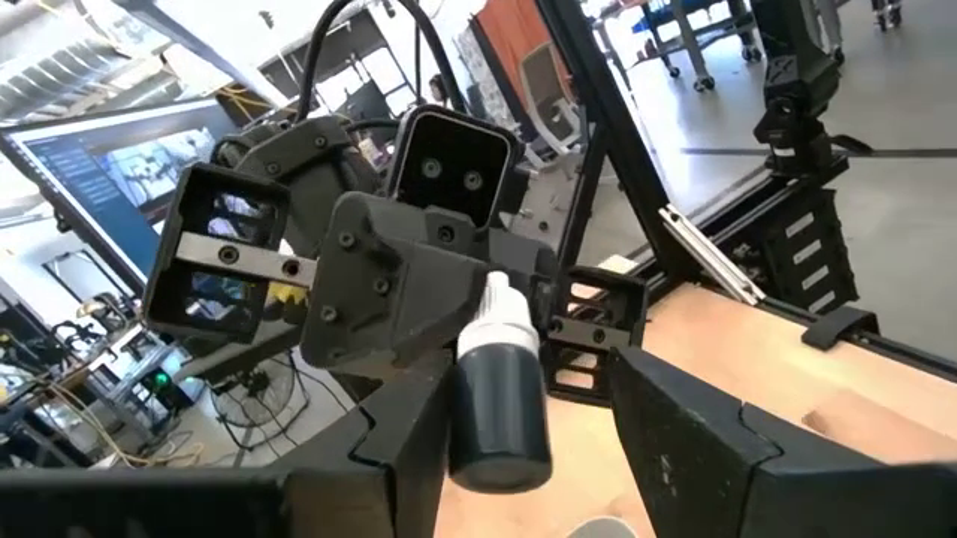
The distance between the lens and the small bottle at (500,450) is 3.2 inches.
Depth aside, aligning with the small bottle needs a move of 0.3 inches to the left and 0.0 inches down.
The straight-line distance between the gripper tips and the white cap is 0.6 inches.
